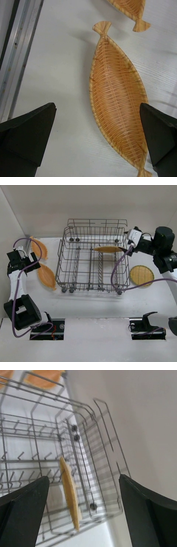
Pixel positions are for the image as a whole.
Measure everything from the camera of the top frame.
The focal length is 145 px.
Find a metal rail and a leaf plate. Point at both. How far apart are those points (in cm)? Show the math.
Metal rail: pixel (13, 59), depth: about 29.5 cm
Leaf plate: pixel (117, 95), depth: about 28.7 cm
Difference across the image: about 22.5 cm
Depth difference = 29.5 - 28.7 = 0.8 cm
Total distance = sqrt(difference across the image^2 + depth difference^2) = sqrt(22.5^2 + 0.8^2) = 22.5 cm
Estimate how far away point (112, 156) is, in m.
0.309
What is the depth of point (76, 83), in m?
0.283
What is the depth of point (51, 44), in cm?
26.9
